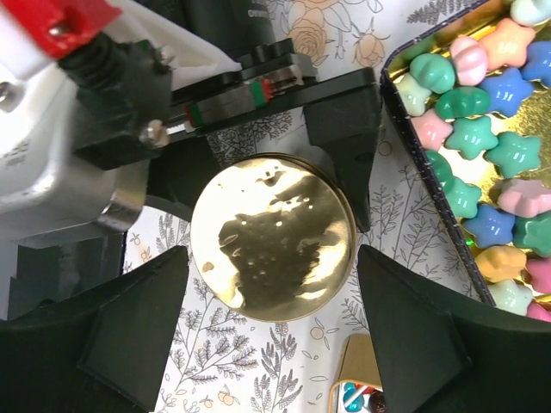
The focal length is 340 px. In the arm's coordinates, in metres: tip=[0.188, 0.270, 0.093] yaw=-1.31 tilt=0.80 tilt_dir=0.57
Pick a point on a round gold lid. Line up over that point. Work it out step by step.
Round gold lid: pixel (274, 227)
Where the gripper would land: (280, 247)
Error right in the picture: about -0.003 m
Error up in the picture: about 0.009 m
Picture right, in the arm's axes = (cos(yaw), sin(yaw)) = (cos(-1.31), sin(-1.31)) = (0.258, -0.966)
Picture up, in the arm's axes = (-sin(yaw), cos(yaw)) = (0.966, 0.258)
Move = error right * picture right + error up * picture up = -0.003 * (0.258, -0.966) + 0.009 * (0.966, 0.258) = (0.008, 0.005) m
Target = tip + move = (0.188, 0.270) + (0.008, 0.005) = (0.196, 0.275) m
Length of the move = sqrt(0.008^2 + 0.005^2) = 0.009 m
Lined up before moving (within 0.02 m)? 0.009 < 0.02, so yes
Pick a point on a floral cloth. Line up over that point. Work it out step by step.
Floral cloth: pixel (232, 363)
Where the gripper would land: (280, 247)
Error right in the picture: about -0.060 m
Error up in the picture: about -0.112 m
Picture right, in the arm's axes = (cos(yaw), sin(yaw)) = (cos(-1.31), sin(-1.31)) = (0.258, -0.966)
Picture up, in the arm's axes = (-sin(yaw), cos(yaw)) = (0.966, 0.258)
Move = error right * picture right + error up * picture up = -0.060 * (0.258, -0.966) + (-0.112) * (0.966, 0.258) = (-0.124, 0.029) m
Target = tip + move = (0.188, 0.270) + (-0.124, 0.029) = (0.064, 0.299) m
Length of the move = sqrt((-0.124)^2 + 0.029^2) = 0.127 m
Lined up before moving (within 0.02 m)? 0.127 >= 0.02, so no
